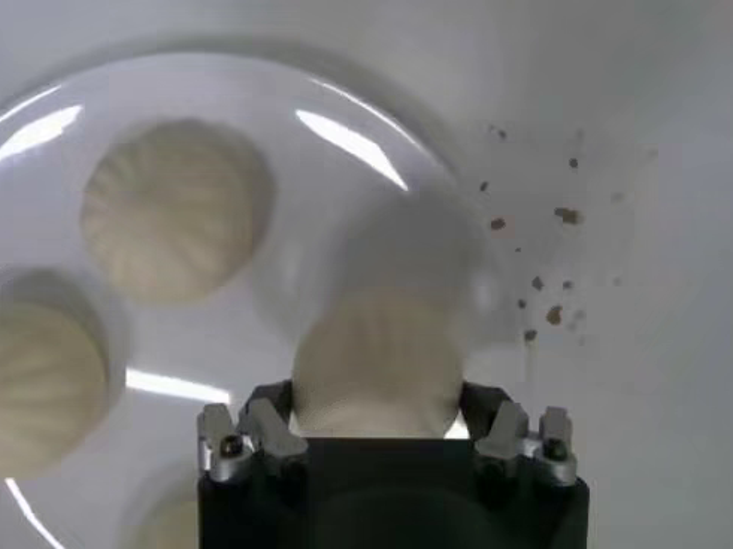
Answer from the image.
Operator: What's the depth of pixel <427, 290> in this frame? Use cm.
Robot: 28.0 cm
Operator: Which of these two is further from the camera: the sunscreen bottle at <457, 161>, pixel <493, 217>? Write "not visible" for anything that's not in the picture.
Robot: not visible
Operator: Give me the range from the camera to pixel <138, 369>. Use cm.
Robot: 26.7 cm
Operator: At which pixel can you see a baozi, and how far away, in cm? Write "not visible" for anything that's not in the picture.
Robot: <378, 366>, 22.6 cm
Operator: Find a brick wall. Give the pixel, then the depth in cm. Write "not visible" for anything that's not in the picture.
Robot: not visible
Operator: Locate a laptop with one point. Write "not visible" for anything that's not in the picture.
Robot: not visible
